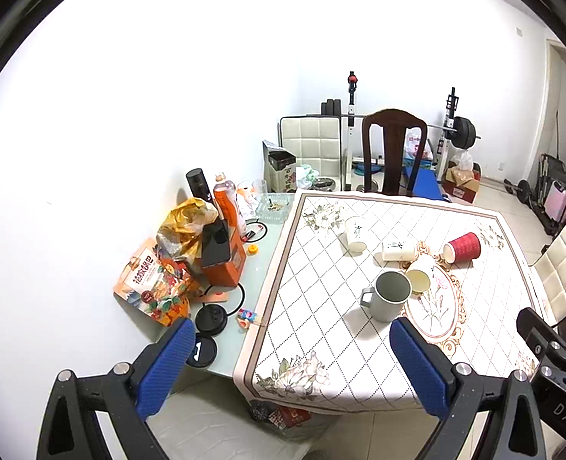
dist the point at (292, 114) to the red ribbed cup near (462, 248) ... 1.7 m
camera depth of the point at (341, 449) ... 0.7 m
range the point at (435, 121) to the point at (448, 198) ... 0.9 m
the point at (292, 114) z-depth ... 1.8 m
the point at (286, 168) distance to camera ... 1.3 m
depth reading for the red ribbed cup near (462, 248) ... 0.5 m
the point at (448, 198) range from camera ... 1.8 m
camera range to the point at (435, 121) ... 1.9 m
